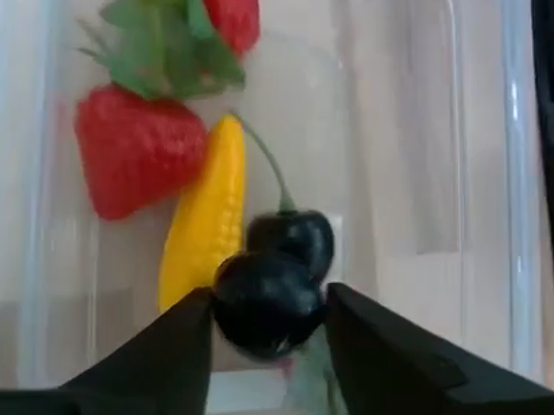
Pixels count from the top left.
**In a depth visualization where nearer surfaces are drawn brighter, which would appear darker, the tupperware or the red strawberry at (143, 136)?**
the tupperware

**If a robot misplaced the red strawberry at (143, 136) onto the tupperware's location, which direction in the image fixes it, right or left?**
left

**If the gripper swept sideways toward the tupperware, which of its sides, right or left, would the gripper reach last, as seen from the camera?**
right

**Which direction, left or right, would a camera pan that heads away from the red strawberry at (143, 136)?**
right

